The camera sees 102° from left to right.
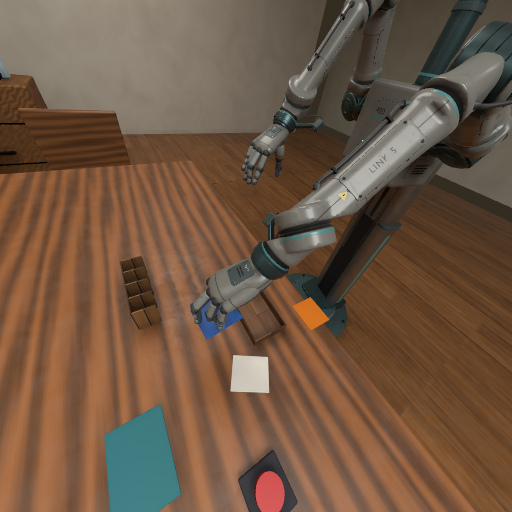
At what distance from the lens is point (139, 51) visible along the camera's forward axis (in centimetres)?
275.6

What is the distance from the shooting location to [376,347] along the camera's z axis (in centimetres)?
131.5

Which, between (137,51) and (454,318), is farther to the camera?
(137,51)

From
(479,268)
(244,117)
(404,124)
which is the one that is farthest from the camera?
(244,117)

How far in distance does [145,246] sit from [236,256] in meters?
0.292

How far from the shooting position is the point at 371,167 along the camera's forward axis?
0.263 metres

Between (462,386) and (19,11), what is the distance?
5086 mm

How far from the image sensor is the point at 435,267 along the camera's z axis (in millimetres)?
1974

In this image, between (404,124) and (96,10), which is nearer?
(404,124)

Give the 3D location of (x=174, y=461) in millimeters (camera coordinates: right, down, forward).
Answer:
(-134, 337, 336)

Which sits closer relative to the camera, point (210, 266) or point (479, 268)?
point (210, 266)

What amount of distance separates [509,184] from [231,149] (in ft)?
14.898

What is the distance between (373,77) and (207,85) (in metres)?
3.707

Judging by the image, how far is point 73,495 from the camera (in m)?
0.298

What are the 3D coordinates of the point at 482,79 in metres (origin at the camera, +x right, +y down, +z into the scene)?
(0.272, -0.212, 0.246)

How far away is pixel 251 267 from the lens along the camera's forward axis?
0.319 meters

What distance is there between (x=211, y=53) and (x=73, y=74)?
1900mm

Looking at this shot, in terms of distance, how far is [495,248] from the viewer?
7.790 ft

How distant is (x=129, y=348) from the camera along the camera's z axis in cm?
44.3

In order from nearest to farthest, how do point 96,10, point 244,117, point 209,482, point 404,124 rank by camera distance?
point 404,124 < point 209,482 < point 96,10 < point 244,117

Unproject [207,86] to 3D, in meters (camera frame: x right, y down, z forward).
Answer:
(-0.803, -2.805, 3.386)

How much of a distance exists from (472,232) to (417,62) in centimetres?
355.7

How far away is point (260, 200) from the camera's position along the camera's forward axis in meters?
2.403
